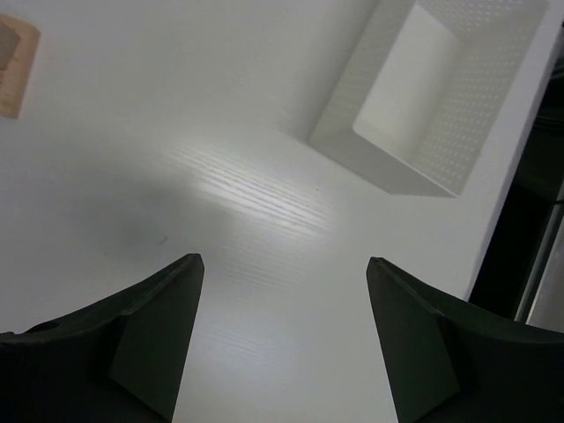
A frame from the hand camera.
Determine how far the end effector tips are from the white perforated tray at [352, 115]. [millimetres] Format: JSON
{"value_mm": 176}
